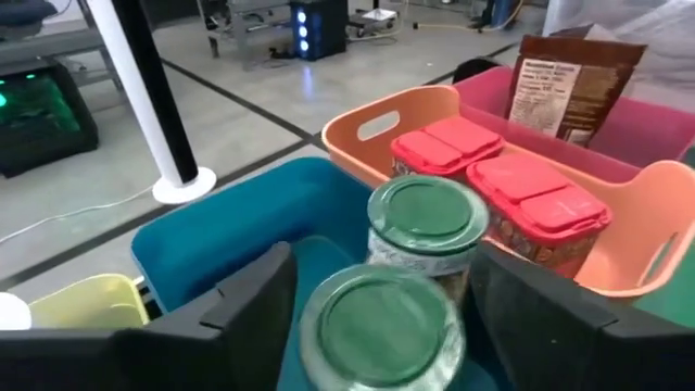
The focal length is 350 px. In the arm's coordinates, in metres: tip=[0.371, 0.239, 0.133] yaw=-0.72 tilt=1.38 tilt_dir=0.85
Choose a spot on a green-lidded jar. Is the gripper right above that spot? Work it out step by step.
Green-lidded jar: at (379, 325)
Going straight down, the gripper lands at: (381, 279)
Gap right in the image ≈ -0.002 m
Gap up in the image ≈ -0.016 m
Image right, in the arm's axes = (cos(yaw), sin(yaw)) = (cos(-0.72), sin(-0.72)) = (0.752, -0.659)
Image up, in the arm's axes = (-sin(yaw), cos(yaw)) = (0.659, 0.752)
Move = gap right · image right + gap up · image up = -0.002 · (0.752, -0.659) + (-0.016) · (0.659, 0.752) = (-0.012, -0.011) m
Target = tip + move = (0.371, 0.239) + (-0.012, -0.011) = (0.359, 0.228) m
Distance to move = √((-0.012)² + (-0.011)²) = 0.016 m
Lined up (within 0.02 m)? 0.016 < 0.02, so yes
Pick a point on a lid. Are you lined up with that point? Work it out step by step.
Lid: at (325, 348)
Going straight down, the gripper lands at: (381, 279)
Gap right in the image ≈ -0.017 m
Gap up in the image ≈ -0.023 m
Image right, in the arm's axes = (cos(yaw), sin(yaw)) = (cos(-0.72), sin(-0.72)) = (0.752, -0.659)
Image up, in the arm's axes = (-sin(yaw), cos(yaw)) = (0.659, 0.752)
Move = gap right · image right + gap up · image up = -0.017 · (0.752, -0.659) + (-0.023) · (0.659, 0.752) = (-0.028, -0.006) m
Target = tip + move = (0.371, 0.239) + (-0.028, -0.006) = (0.343, 0.233) m
Distance to move = √((-0.028)² + (-0.006)²) = 0.029 m
Lined up (within 0.02 m)? 0.029 ≥ 0.02, so no
